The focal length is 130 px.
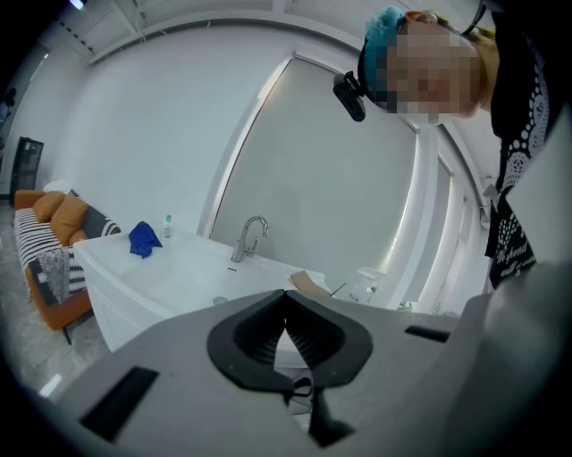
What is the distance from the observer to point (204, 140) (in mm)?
625

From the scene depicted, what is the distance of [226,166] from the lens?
77.3cm

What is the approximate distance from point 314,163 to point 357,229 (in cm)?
62.3

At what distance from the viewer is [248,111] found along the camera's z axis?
69.5cm

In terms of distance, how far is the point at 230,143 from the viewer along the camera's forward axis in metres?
0.68

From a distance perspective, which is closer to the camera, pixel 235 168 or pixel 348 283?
pixel 235 168

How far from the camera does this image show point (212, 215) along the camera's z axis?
32.46 inches

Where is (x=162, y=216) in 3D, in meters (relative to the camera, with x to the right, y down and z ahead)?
(-0.713, -0.058, 0.633)

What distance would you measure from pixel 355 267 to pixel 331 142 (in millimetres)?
1049

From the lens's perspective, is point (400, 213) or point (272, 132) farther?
point (400, 213)

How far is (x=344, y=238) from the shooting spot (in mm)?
1012

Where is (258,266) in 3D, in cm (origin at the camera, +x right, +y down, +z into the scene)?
(-13.1, 21.3, 68.8)

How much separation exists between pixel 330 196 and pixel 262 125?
71.9 centimetres

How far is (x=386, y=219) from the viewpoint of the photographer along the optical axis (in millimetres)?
1061

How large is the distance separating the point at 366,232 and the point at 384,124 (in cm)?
110.0

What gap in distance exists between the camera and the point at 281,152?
2.841 feet

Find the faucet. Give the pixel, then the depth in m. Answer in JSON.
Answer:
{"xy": [239, 252], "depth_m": 0.644}
